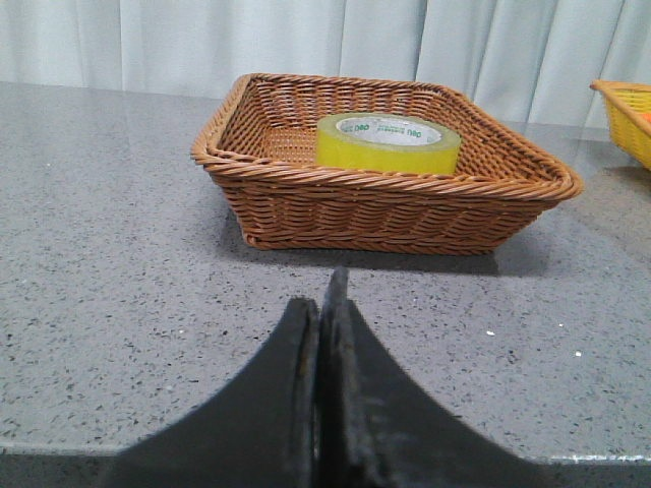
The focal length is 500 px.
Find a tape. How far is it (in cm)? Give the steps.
Pixel: (353, 139)
Edge pixels: (317, 136), (459, 150)
Span in the image = sqrt((459 - 317)**2 + (150 - 136)**2) = 143 px
Actual span ~ 10.4 cm
Depth = focal length * actual span / span in the image = 500 * 10.4 / 143 = 36.4 cm
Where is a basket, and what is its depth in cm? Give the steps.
Pixel: (290, 202)
Edge pixels: (194, 158), (572, 171)
Span in the image = sqrt((572 - 194)**2 + (171 - 158)**2) = 378 px
Actual span ~ 23.6 cm
Depth = focal length * actual span / span in the image = 500 * 23.6 / 378 = 31.2 cm
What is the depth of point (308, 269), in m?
0.309
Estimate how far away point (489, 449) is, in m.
0.064
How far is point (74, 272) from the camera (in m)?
0.285
